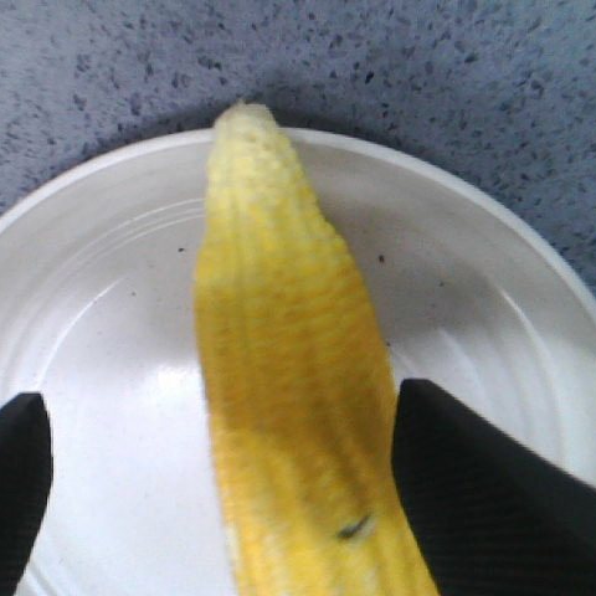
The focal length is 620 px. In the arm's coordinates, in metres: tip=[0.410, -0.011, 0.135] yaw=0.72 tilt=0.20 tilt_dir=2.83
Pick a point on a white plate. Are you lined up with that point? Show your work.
White plate: at (63, 312)
Spot straight below the gripper: (227, 399)
Offset right in the image ≈ -0.050 m
Offset up in the image ≈ 0.007 m
Image right, in the arm's axes = (cos(yaw), sin(yaw)) = (cos(0.72), sin(0.72)) = (0.752, 0.659)
Image up, in the arm's axes = (-sin(yaw), cos(yaw)) = (-0.659, 0.752)
Move = offset right * image right + offset up * image up = -0.050 * (0.752, 0.659) + 0.007 * (-0.659, 0.752) = (-0.042, -0.028) m
New position = tip + move = (0.410, -0.011) + (-0.042, -0.028) = (0.368, -0.039) m
Length of the move = sqrt((-0.042)^2 + (-0.028)^2) = 0.050 m
Lined up (within 0.02 m)? 0.050 >= 0.02, so no
